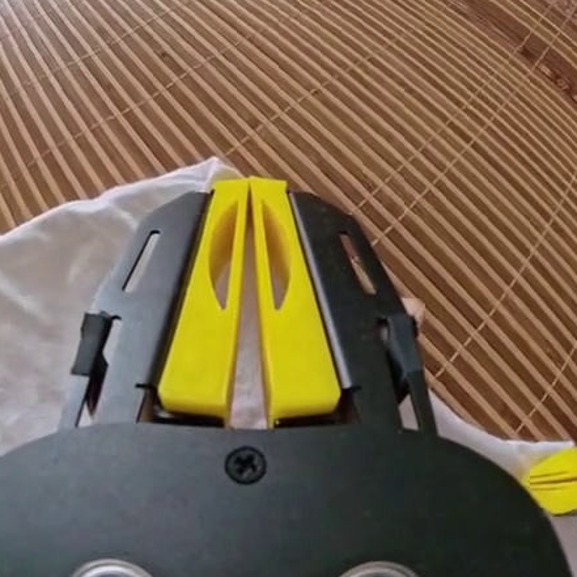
farther one between pixel 42,416 and pixel 124,168 ... pixel 124,168
farther one between pixel 509,228 and pixel 22,236 ... pixel 509,228
farther one between pixel 530,349 and pixel 46,411 ... pixel 530,349
